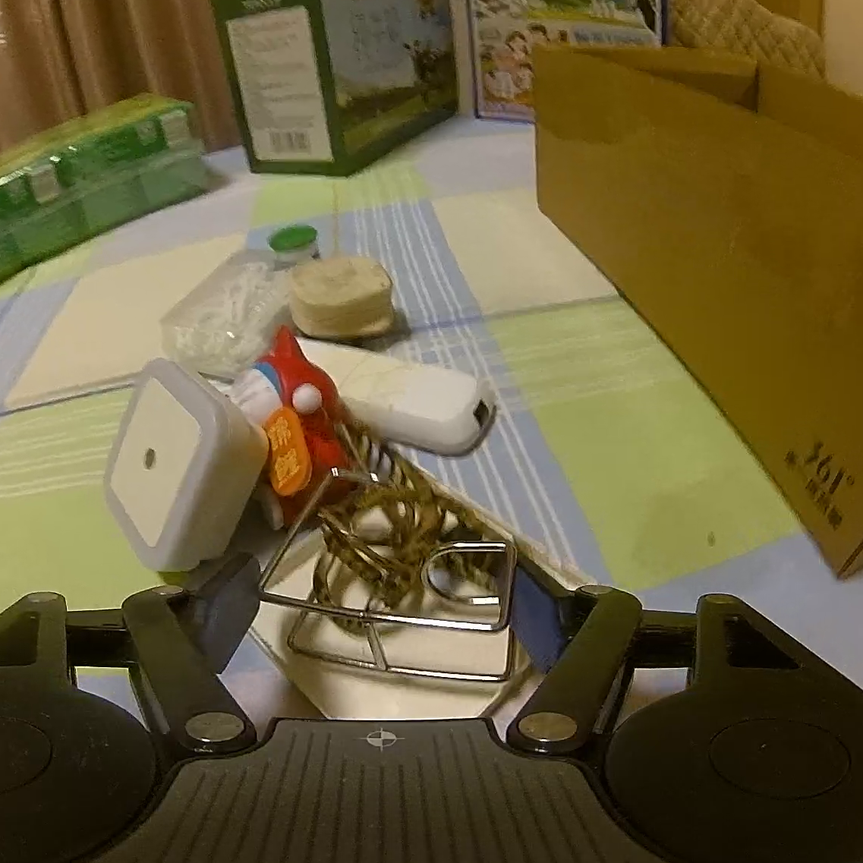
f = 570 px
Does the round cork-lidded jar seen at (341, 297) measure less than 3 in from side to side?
yes
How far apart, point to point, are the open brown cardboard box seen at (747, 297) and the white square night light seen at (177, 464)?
22.0 cm
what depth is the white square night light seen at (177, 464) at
18.1 cm
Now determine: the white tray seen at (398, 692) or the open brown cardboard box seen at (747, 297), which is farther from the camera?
the open brown cardboard box
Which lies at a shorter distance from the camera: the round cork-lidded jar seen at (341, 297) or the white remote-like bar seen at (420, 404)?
the white remote-like bar
